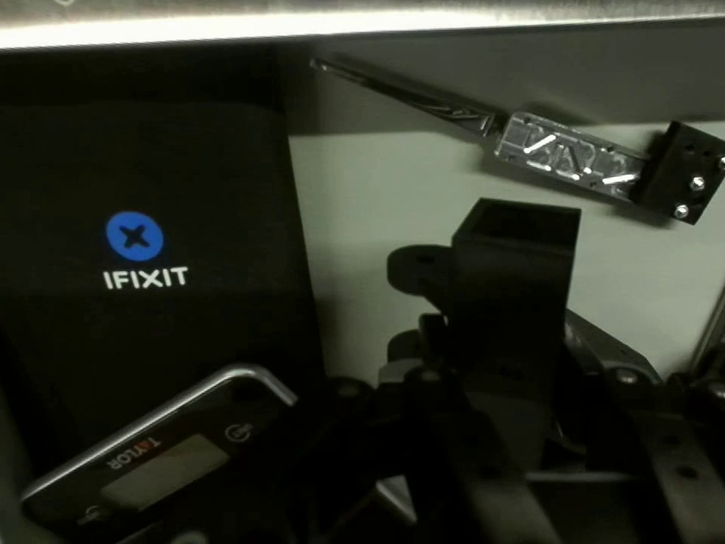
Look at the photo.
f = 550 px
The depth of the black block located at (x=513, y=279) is 14.4 centimeters.
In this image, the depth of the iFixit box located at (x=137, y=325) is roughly 23.8 centimeters.
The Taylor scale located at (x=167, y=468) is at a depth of 26.2 centimeters.
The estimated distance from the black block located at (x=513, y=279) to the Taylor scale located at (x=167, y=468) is 19.7 centimeters.
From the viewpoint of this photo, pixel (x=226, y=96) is 19.6 centimeters away.
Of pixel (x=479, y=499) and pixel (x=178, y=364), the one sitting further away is pixel (x=178, y=364).
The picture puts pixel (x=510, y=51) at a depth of 21.4 centimeters.
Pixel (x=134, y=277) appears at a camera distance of 22.8 centimeters.
